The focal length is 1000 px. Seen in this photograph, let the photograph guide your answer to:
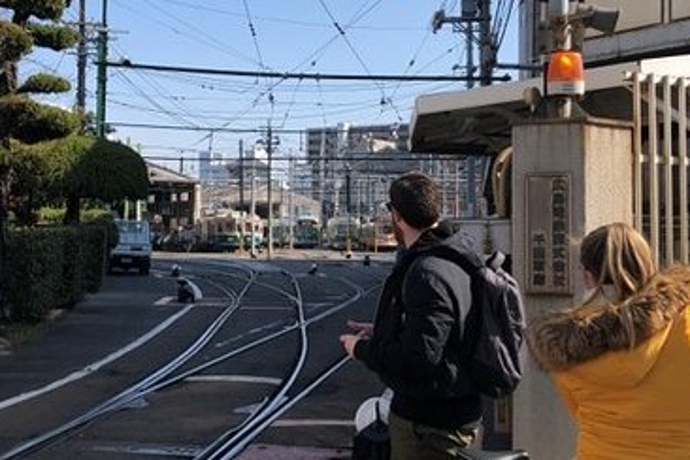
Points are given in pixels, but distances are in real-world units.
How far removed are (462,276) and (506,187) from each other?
3071mm

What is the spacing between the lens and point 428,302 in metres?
3.76

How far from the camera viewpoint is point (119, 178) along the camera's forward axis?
22969 mm

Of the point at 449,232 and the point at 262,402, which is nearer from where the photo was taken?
the point at 449,232

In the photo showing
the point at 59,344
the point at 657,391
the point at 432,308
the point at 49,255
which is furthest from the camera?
the point at 49,255

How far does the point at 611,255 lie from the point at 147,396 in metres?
8.99

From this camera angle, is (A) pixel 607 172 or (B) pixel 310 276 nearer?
(A) pixel 607 172

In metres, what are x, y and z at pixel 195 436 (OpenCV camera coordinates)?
(-1.38, 1.90, 9.13)

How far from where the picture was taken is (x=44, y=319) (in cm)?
1917

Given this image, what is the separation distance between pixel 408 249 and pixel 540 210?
71.1 inches

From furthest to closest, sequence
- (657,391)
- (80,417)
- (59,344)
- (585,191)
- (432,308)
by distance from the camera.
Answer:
(59,344) → (80,417) → (585,191) → (432,308) → (657,391)

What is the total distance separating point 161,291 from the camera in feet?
91.1

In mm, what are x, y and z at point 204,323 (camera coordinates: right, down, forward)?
(-2747, 1825, 19470)

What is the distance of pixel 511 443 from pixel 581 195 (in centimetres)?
167

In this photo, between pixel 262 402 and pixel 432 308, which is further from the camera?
pixel 262 402

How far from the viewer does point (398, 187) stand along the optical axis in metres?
4.07

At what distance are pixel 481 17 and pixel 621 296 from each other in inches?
979

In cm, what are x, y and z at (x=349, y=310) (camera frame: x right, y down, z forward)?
(10, 185, 2317)

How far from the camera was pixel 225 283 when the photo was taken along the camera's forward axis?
30911mm

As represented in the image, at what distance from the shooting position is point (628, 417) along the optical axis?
2992mm

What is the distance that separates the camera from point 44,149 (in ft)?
56.2

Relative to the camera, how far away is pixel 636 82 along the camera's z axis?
5847mm

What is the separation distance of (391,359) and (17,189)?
17380mm
